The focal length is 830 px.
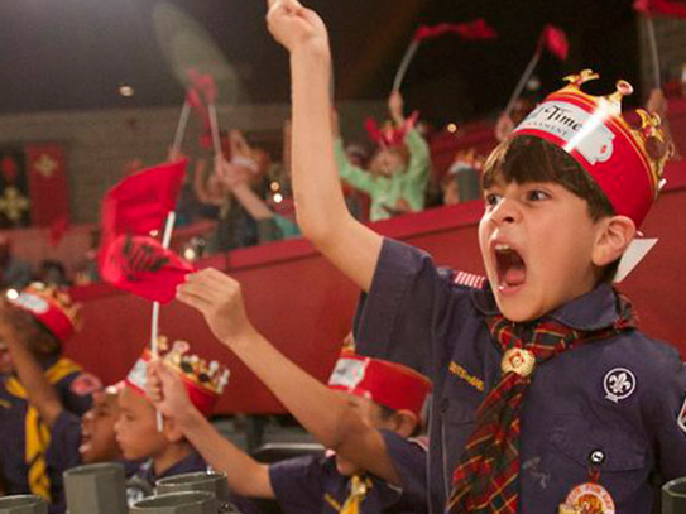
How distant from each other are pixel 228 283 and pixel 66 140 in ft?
37.1

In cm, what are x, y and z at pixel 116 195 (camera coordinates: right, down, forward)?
(-45, -12, 176)

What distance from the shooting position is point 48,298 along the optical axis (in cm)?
354

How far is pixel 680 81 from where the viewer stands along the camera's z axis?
5884mm

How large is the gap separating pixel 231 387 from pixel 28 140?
30.5 ft

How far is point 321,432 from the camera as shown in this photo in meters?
1.61

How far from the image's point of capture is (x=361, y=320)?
1219mm

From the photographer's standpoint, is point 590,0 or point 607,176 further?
point 590,0

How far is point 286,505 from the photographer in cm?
198

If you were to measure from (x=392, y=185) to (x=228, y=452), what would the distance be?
2659 mm

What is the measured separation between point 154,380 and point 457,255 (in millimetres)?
1120

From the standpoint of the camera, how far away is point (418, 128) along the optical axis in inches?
219

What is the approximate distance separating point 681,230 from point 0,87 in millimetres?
9311

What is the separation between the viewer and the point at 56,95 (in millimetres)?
10683

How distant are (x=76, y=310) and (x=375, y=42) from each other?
5404 millimetres

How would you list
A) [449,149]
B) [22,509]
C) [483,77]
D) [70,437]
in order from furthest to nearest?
[483,77]
[449,149]
[70,437]
[22,509]

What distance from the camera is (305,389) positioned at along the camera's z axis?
1.56 m

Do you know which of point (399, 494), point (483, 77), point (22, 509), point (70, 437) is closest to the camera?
point (22, 509)

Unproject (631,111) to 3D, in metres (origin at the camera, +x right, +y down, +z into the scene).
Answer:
(0.43, -0.22, 1.22)

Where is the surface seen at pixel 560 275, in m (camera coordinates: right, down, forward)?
(0.30, 0.03, 1.14)

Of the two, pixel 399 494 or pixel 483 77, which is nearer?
pixel 399 494

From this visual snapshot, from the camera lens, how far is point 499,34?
8676 mm

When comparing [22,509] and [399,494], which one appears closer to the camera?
[22,509]
